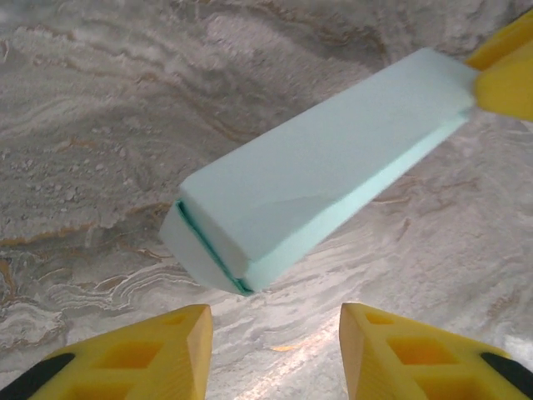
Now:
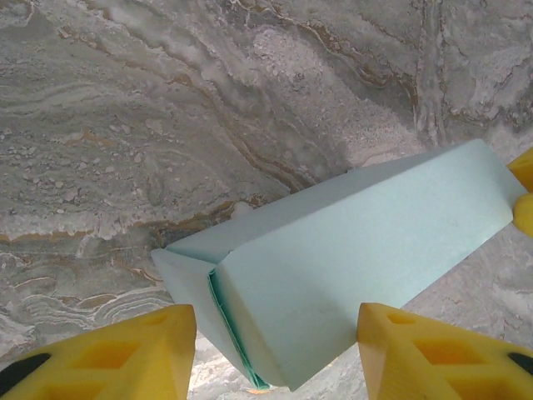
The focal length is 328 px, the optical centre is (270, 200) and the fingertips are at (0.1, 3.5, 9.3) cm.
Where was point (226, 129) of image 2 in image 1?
[198, 112]
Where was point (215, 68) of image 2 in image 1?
[176, 61]
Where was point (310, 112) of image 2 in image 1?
[276, 81]
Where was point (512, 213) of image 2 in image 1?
[473, 96]
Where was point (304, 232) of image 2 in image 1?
[252, 154]
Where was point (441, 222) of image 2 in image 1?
[393, 116]
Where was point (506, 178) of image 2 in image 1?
[458, 70]
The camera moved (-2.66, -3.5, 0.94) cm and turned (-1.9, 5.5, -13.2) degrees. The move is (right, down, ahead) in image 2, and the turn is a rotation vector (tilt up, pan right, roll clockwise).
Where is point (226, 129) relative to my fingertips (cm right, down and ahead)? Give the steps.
In image 1: (198, 112)
Lens distortion: small
Corrected for the turn = (198, 112) rotated by (1.9, -5.5, 13.2) degrees = (188, 80)
Shift in y = 80 − 129 = -49 px
Pixels from centre = 80 − 200 = -120 px
Depth = (focal length × move down − pixels from centre × move ahead) ÷ shift = (328 × (-3.5) − (-120) × 0.94) ÷ (-49) = (-1148 − (-112.8)) ÷ (-49) = -1035.2 ÷ (-49) = 21.1 cm
Right of the camera = (x − centre x) × depth ÷ focal length = (226 − 270) × 21.1 ÷ 328 = -2.8 cm
Down from the camera = (y − centre y) × depth ÷ focal length = (129 − 200) × 21.1 ÷ 328 = -4.6 cm
From the fingertips = (right, down, depth) − fingertips = (-2.8, -4.6, 21.1) − (0.1, 3.5, 9.3) = (-2.9, -8.1, 11.8) cm
Between the fingers? no
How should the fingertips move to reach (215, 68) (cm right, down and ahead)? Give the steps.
In image 1: (176, 61)
Lens distortion: small
Corrected for the turn = (176, 61) rotated by (1.9, -5.5, 13.2) degrees = (177, 21)
Shift in y = 21 − 68 = -47 px
Pixels from centre = 21 − 200 = -179 px
Depth = (focal length × move down − pixels from centre × move ahead) ÷ shift = (328 × (-3.5) − (-179) × 0.94) ÷ (-47) = (-1148 − (-168.26)) ÷ (-47) = -979.74 ÷ (-47) = 20.8 cm
Right of the camera = (x − centre x) × depth ÷ focal length = (215 − 270) × 20.8 ÷ 328 = -3.5 cm
Down from the camera = (y − centre y) × depth ÷ focal length = (68 − 200) × 20.8 ÷ 328 = -8.4 cm
From the fingertips = (right, down, depth) − fingertips = (-3.5, -8.4, 20.8) − (0.1, 3.5, 9.3) = (-3.6, -11.9, 11.5) cm
Between the fingers? no
